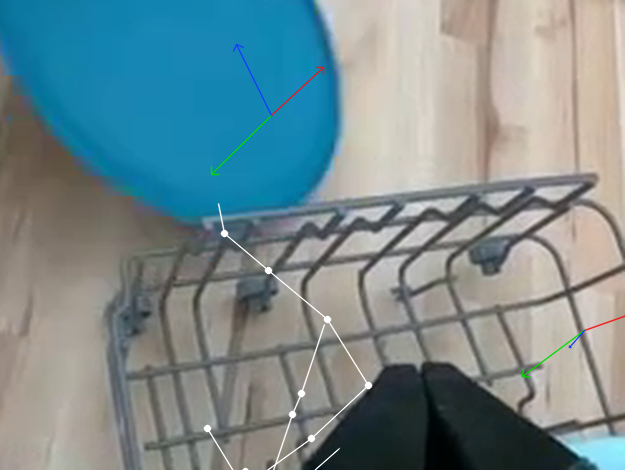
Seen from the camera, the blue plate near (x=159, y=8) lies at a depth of 0.493 m.
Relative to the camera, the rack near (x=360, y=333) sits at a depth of 0.536 m.
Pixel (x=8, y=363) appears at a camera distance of 0.457 m.
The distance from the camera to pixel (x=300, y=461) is 0.492 m.
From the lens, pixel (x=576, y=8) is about 0.712 m away.
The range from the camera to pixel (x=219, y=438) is 0.481 m.
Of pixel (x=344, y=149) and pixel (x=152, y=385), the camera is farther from pixel (x=344, y=149).
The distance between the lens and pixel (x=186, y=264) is 0.512 m.
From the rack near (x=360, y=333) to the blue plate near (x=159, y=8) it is 0.239 m.
